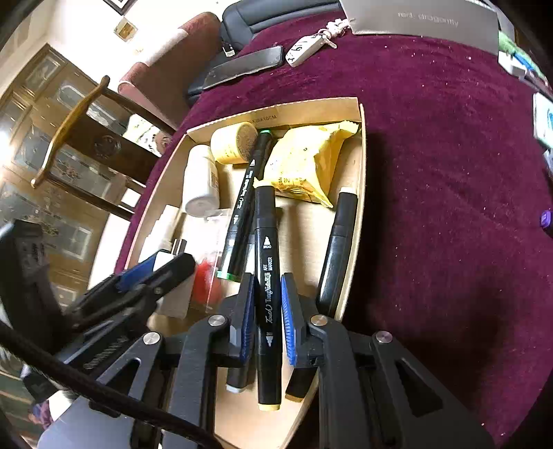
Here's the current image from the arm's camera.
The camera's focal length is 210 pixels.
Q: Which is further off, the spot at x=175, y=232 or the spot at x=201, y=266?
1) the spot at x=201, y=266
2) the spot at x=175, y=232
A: 2)
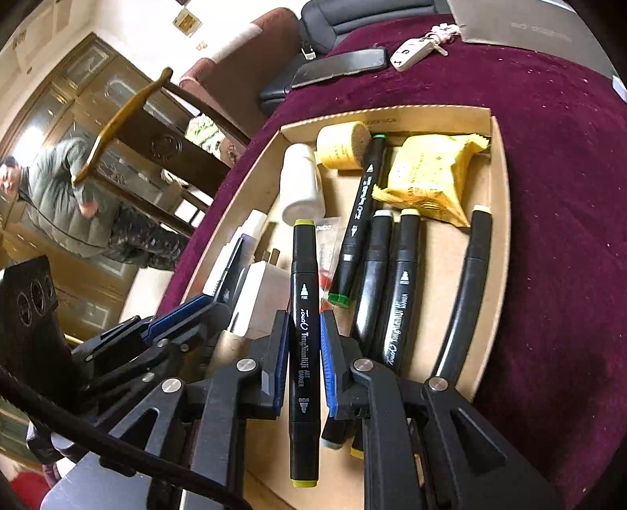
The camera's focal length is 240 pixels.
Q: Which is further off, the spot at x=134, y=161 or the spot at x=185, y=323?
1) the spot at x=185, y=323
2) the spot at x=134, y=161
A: 2)
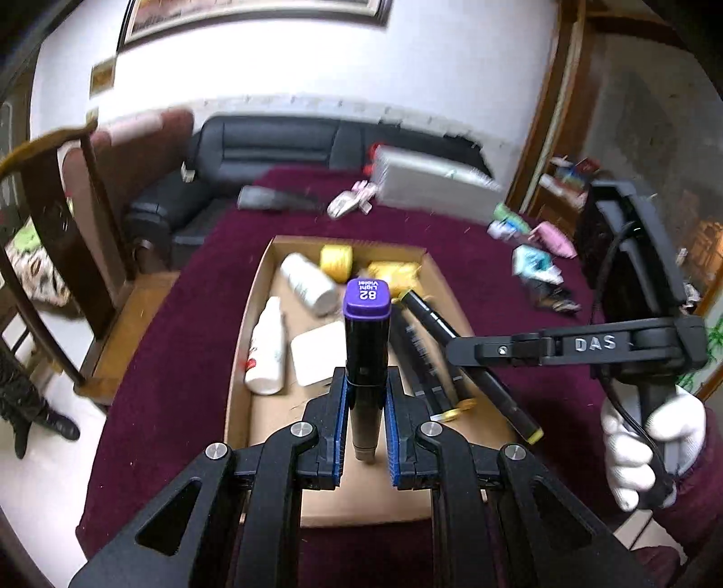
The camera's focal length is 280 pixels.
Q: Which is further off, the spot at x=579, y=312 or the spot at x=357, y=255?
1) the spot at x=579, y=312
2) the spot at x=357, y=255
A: 1)
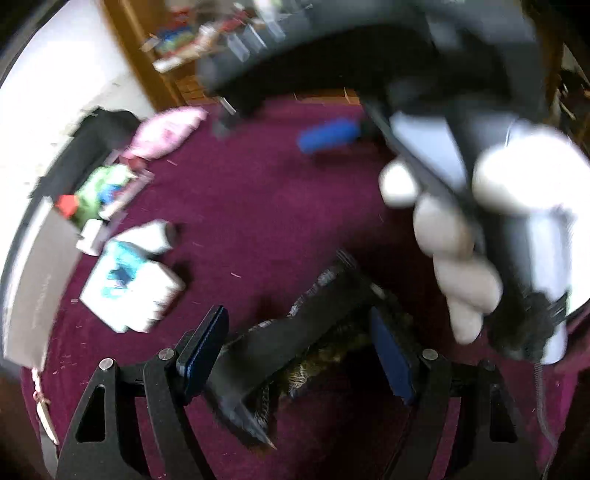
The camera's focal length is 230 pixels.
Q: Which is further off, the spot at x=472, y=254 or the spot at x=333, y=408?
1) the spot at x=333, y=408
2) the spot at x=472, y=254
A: 1)
